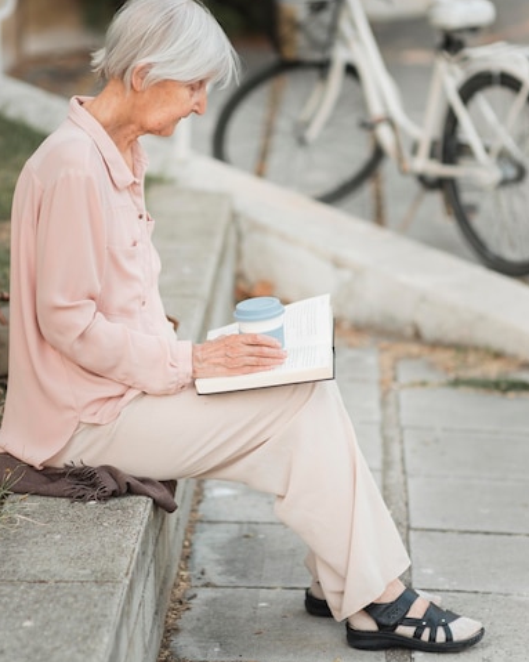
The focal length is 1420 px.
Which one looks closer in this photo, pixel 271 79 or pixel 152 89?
pixel 152 89

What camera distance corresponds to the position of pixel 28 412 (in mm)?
3181

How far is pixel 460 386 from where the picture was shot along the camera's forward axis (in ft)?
16.7

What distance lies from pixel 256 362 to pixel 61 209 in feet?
1.79

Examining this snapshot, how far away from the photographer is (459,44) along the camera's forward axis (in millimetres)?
6017

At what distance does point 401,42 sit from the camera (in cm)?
1079

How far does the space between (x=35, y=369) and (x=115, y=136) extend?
0.55m

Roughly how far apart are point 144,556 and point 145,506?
114 mm

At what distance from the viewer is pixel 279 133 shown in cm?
690

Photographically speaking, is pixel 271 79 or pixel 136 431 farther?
pixel 271 79

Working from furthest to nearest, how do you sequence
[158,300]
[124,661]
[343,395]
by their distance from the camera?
[343,395] > [158,300] > [124,661]

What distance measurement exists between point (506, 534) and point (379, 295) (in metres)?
1.72

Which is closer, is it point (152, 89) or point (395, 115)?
point (152, 89)

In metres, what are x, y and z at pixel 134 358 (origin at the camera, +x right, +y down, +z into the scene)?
(-0.28, 0.06, 3.10)

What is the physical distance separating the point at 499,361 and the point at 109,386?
244 cm

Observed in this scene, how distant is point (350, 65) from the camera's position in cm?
661

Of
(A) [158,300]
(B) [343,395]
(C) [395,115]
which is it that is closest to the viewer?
(A) [158,300]

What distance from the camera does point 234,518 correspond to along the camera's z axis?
4.10 m

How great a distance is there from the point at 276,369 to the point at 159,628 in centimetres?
73

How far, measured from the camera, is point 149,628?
3.19 metres

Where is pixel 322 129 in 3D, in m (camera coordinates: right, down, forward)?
(0.28, -0.97, 6.78)

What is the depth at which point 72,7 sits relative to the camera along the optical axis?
1063cm

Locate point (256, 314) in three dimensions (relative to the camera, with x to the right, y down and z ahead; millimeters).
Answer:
(-18, -37, 3164)
